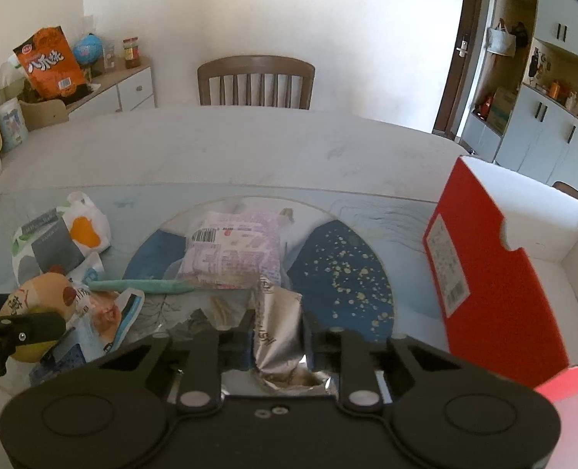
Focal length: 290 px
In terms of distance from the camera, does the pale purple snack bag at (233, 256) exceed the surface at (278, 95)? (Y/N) N.
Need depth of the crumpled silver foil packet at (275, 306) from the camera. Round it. Roughly 13 cm.
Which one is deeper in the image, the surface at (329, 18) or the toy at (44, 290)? The surface at (329, 18).
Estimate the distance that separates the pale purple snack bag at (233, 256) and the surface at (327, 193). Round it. Roughly 17 cm.
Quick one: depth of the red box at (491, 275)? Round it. Roughly 17 cm.
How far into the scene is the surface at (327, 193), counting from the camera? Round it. Roughly 35 cm.
